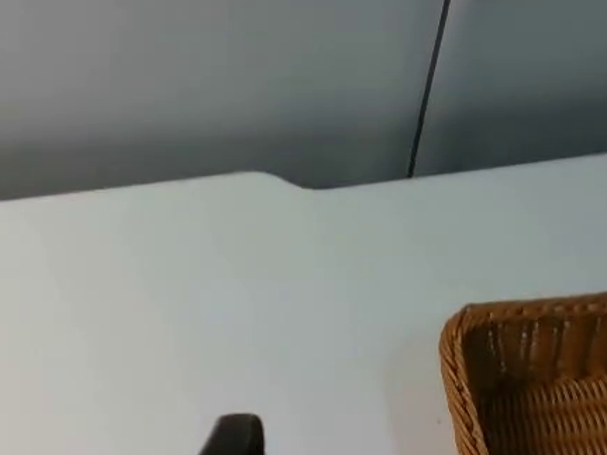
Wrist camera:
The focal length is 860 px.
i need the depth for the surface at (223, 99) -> 71.4 centimeters
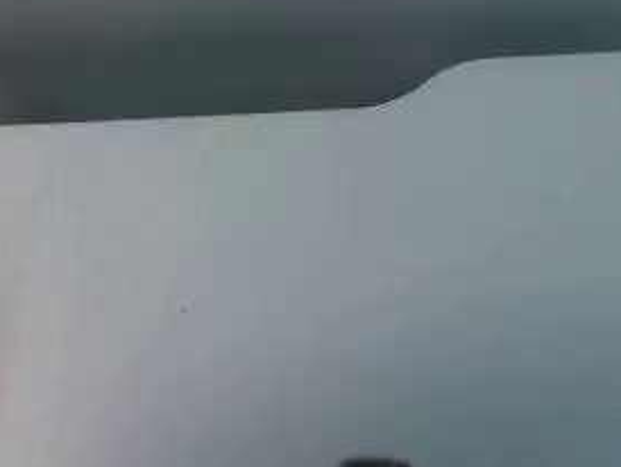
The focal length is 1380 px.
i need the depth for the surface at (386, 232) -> 60.0 centimeters
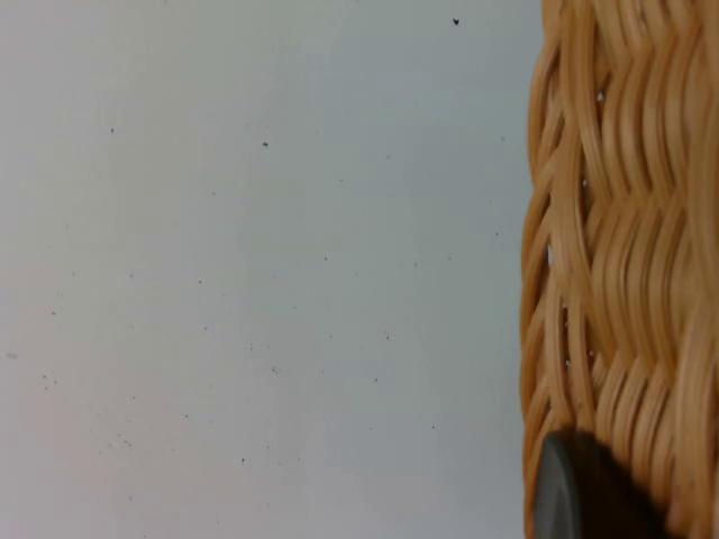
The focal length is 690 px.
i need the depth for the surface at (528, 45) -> 27.8 centimeters
